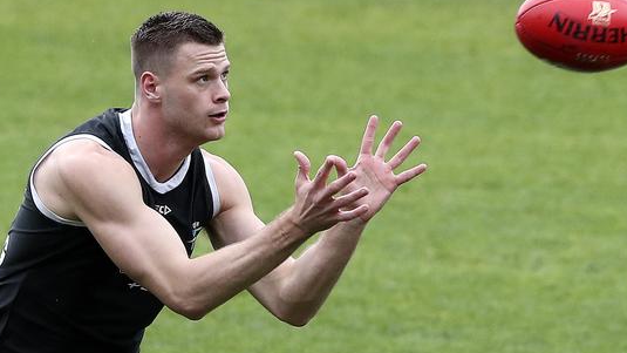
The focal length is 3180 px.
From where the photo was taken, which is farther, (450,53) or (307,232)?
(450,53)

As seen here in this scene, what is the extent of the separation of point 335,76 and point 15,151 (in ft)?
21.5

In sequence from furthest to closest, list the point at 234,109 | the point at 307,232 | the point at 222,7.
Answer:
the point at 222,7, the point at 234,109, the point at 307,232

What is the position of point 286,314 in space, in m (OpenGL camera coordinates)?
(-0.10, -0.53, -12.21)

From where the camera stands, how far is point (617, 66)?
51.1 ft

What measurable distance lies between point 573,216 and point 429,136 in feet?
15.8

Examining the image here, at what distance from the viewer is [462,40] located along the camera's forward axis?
3824 centimetres

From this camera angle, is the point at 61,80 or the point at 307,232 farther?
the point at 61,80

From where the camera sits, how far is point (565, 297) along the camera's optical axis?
2284 cm

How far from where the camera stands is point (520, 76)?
35925 mm

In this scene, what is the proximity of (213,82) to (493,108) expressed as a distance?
22213 millimetres

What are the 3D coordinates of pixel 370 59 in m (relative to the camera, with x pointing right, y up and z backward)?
(0.66, 1.35, -36.71)

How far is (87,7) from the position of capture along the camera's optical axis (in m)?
39.6

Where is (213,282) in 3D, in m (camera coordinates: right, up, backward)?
(-0.34, -0.36, -10.95)

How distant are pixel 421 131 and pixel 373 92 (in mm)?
2549

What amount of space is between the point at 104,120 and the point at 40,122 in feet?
65.4

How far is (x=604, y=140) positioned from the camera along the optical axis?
31817 mm

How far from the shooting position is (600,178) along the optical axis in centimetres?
2929

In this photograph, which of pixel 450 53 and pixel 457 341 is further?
pixel 450 53

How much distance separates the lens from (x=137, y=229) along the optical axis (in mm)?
11191

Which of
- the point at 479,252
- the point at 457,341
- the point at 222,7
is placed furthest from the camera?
the point at 222,7

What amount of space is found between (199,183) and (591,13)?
3.64 metres

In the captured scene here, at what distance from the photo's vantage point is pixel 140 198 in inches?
447
